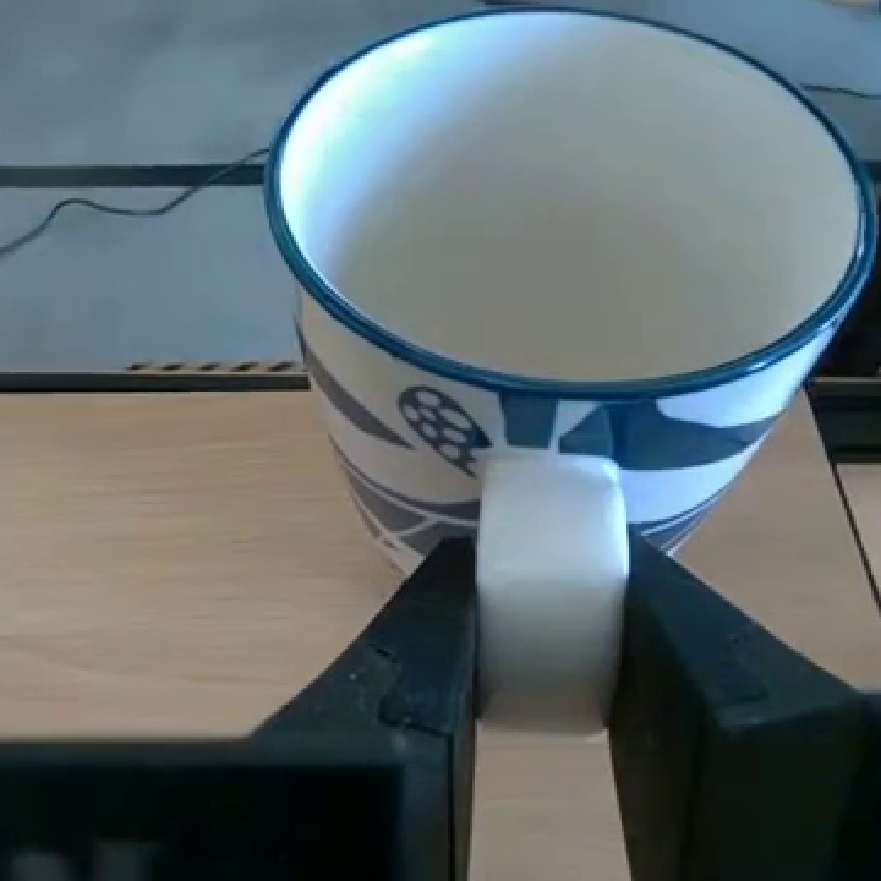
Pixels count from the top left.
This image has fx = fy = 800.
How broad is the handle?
1.6 cm

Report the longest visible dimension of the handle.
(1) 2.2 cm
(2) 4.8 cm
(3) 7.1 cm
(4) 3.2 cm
(4)

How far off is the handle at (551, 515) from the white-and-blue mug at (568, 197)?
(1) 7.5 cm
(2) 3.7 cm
(1)

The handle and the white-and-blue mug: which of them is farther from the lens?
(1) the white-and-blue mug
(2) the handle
(1)

